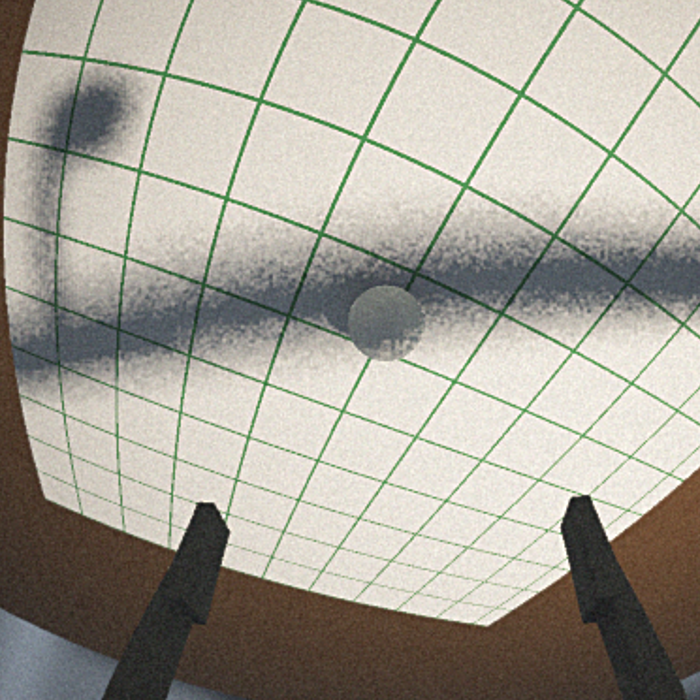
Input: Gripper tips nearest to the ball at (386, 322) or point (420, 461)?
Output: the ball at (386, 322)
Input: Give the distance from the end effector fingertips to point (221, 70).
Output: 21.2 cm
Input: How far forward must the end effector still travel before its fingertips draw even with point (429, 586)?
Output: 15.3 cm
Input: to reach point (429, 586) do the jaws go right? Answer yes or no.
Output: yes
